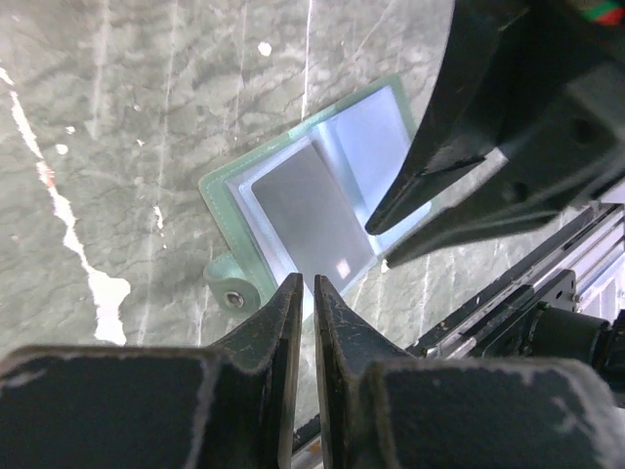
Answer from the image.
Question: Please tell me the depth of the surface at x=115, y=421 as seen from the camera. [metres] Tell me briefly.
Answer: About 0.030 m.

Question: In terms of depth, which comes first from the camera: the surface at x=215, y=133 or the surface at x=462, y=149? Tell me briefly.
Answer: The surface at x=462, y=149, it seems.

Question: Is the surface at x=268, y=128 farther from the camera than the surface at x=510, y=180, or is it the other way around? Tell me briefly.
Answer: The surface at x=268, y=128, I'd say.

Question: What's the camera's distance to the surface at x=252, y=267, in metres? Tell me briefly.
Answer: Looks like 0.210 m.

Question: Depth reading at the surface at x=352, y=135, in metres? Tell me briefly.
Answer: Maybe 0.238 m.

